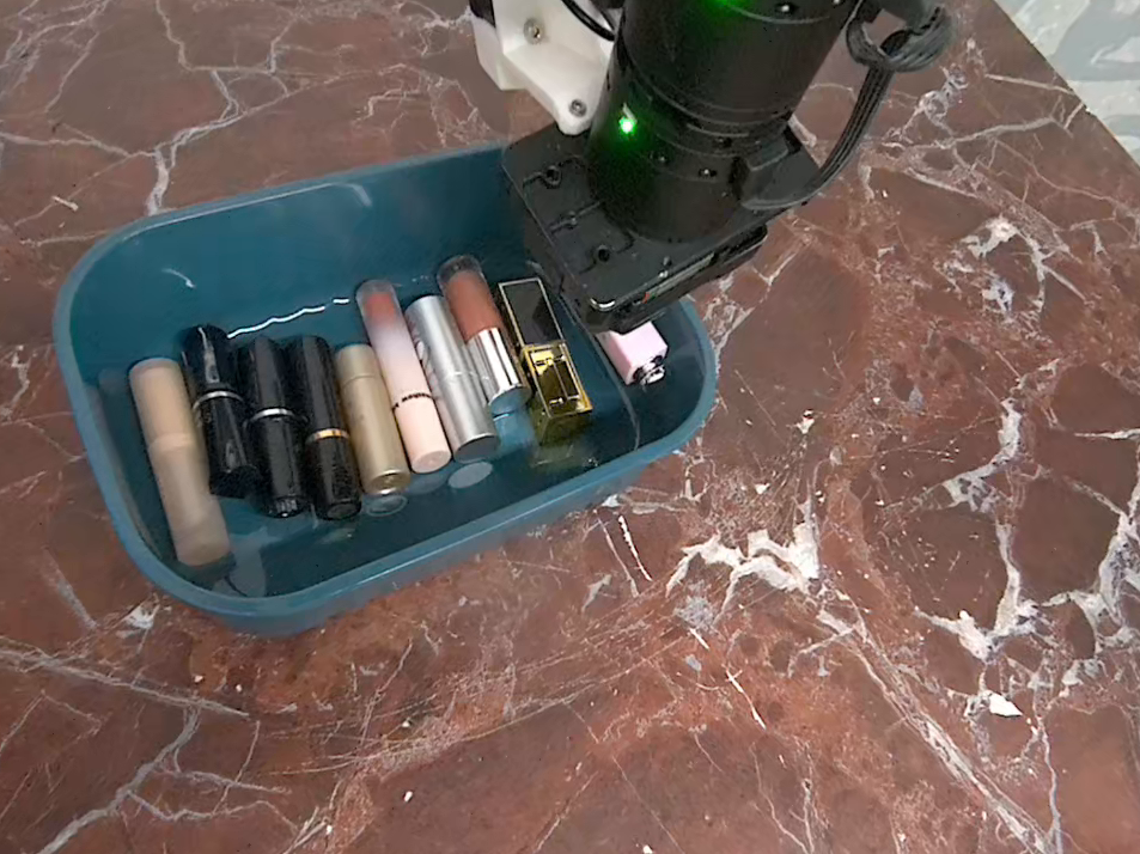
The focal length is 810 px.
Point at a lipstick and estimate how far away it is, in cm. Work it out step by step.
Location: (382, 312)
Edge pixels: (371, 282), (433, 469)
Apparent size = sqrt((433 - 371)^2 + (469 - 282)^2) = 197 px
Physical size: about 9.4 cm
Depth = focal length * physical size / apparent size = 810 * 9.4 / 197 = 38.6 cm
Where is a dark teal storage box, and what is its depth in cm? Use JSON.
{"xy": [254, 263], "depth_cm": 35.4}
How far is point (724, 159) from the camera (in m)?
0.236
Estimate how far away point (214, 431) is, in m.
0.329
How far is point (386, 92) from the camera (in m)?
0.468
